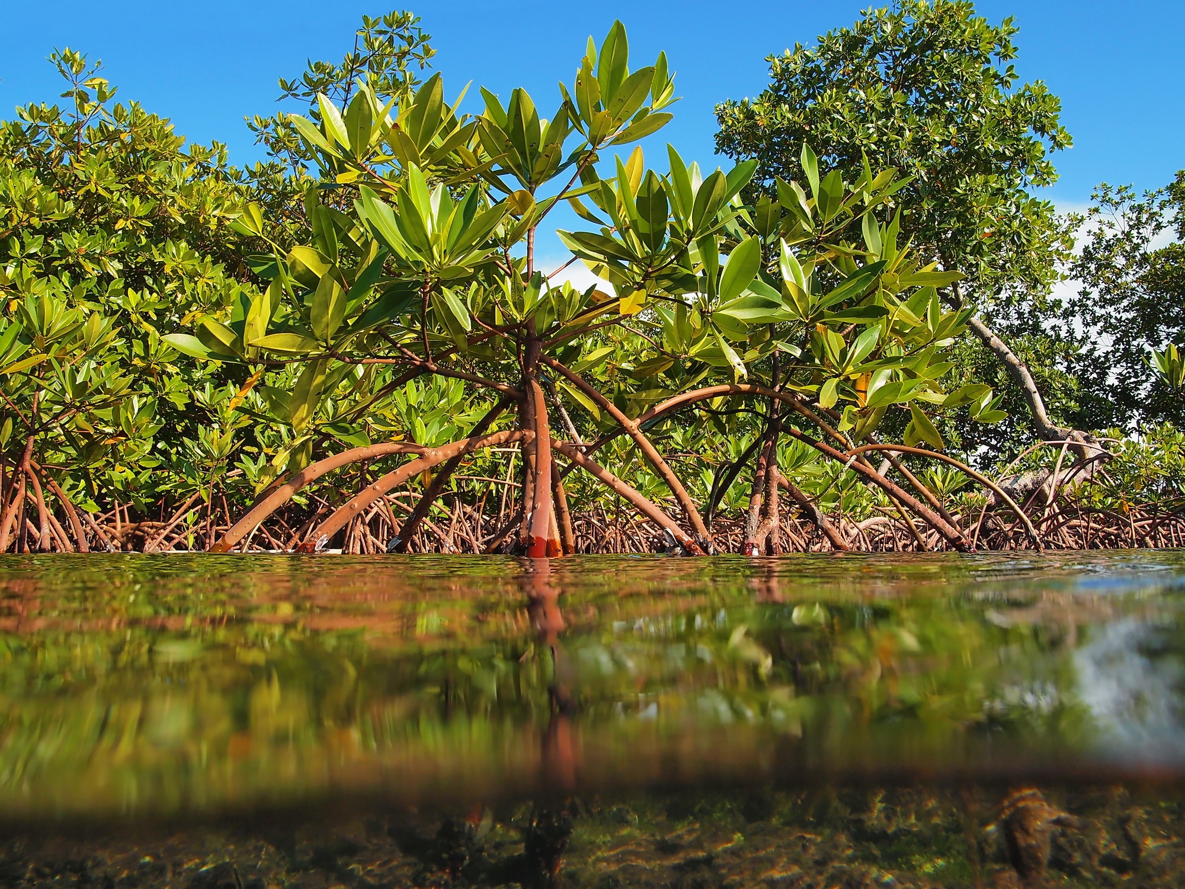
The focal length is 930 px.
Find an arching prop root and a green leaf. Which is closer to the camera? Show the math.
Arching prop root: at (400, 477), depth: about 142.9 cm
Green leaf: at (612, 60), depth: about 119.4 cm
Comparison: 119.4 < 142.9
Closer: green leaf
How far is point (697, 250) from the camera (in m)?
1.245
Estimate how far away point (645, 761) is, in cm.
46.9
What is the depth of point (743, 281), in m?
1.220
